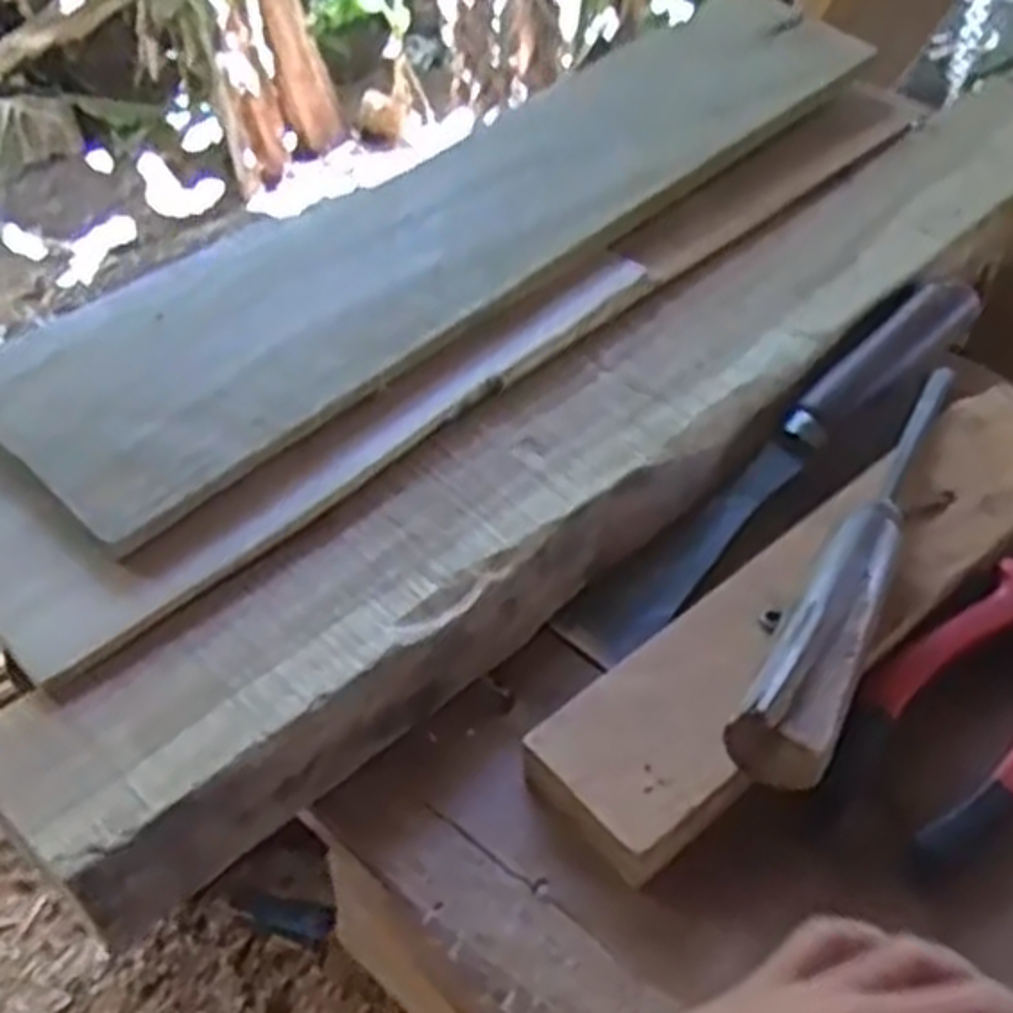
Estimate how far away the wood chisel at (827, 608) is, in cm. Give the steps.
Opposite edges: (954, 371), (750, 778)
Actual size ≈ 16.9 cm
Apparent size = √((954 - 750)² + (778 - 371)²) = 455 px
Focal length ≈ 1210 px
Distance from the camera = focal length · actual size / apparent size = 1210 · 16.9 / 455 = 44.9 cm
